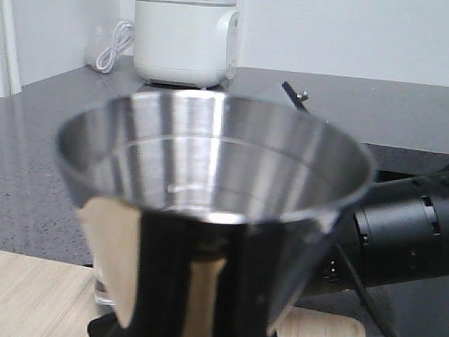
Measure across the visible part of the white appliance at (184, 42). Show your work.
True size ~ 21.4 cm
Opposite edges: (134, 42), (236, 42)
Size in pixels = 236 - 134 = 102 px
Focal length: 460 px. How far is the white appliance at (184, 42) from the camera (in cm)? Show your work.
Distance = focal length * true size / size in pixels = 460 * 21.4 / 102 = 96.5 cm
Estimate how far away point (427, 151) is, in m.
0.68
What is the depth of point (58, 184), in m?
0.50
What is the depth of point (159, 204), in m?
0.12
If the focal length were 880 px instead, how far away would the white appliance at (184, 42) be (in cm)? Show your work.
Distance = focal length * true size / size in pixels = 880 * 21.4 / 102 = 184.6 cm
